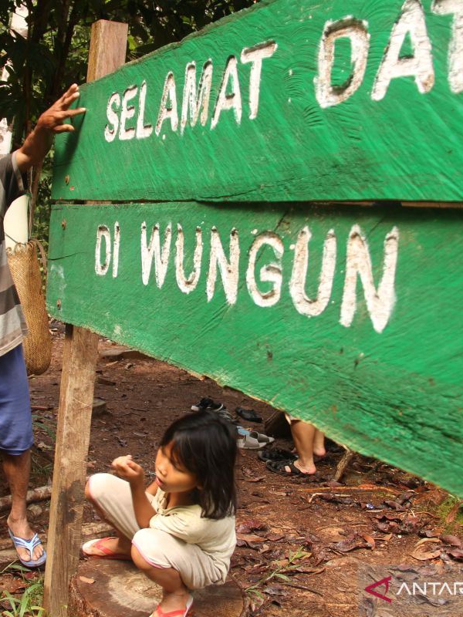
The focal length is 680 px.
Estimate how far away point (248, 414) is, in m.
5.94
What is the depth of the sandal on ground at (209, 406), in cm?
583.2
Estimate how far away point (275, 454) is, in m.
4.98
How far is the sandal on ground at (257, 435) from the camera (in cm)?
529.3
